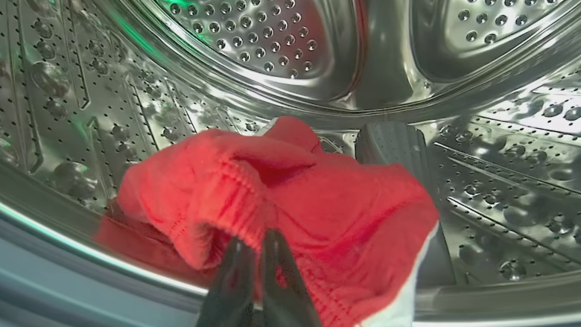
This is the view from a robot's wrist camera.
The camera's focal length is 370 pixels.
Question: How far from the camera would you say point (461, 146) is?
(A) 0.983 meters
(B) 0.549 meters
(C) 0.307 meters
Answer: C

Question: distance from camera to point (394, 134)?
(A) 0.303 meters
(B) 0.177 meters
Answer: A

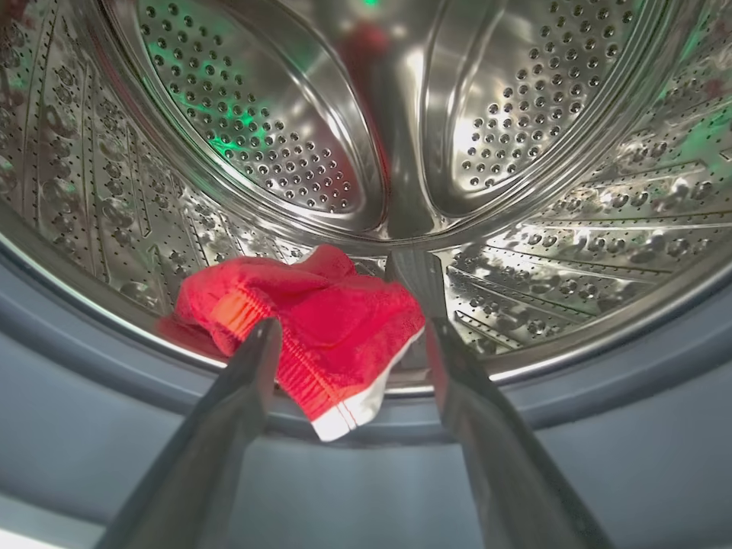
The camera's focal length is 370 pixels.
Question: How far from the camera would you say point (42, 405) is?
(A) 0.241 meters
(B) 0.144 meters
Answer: B

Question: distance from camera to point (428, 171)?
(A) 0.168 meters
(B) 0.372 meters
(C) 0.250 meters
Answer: B

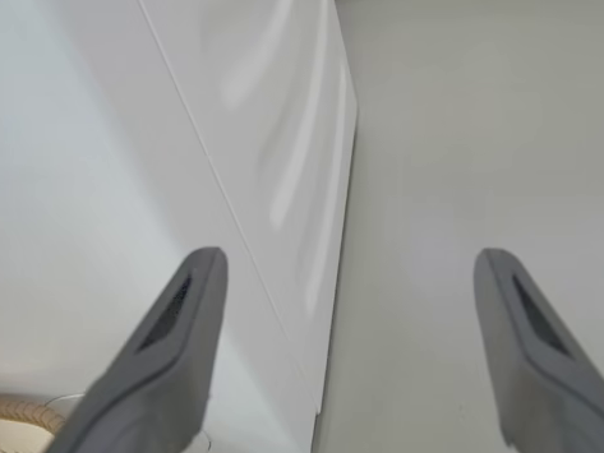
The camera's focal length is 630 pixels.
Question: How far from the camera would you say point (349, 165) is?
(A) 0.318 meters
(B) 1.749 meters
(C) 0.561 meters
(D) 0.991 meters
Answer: C

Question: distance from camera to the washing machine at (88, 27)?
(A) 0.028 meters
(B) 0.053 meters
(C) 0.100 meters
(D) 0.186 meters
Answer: D

